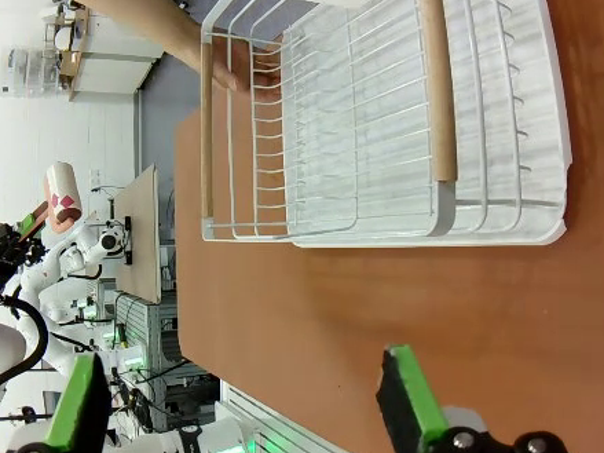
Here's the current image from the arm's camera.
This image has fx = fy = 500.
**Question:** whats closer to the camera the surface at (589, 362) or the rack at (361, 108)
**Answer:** surface at (589, 362)

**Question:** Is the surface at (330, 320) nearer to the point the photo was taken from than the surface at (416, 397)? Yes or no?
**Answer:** no

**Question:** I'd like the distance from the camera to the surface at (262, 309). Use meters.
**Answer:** 0.805

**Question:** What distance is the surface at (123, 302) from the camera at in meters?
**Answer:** 2.706

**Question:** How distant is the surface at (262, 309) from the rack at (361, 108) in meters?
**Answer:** 0.383

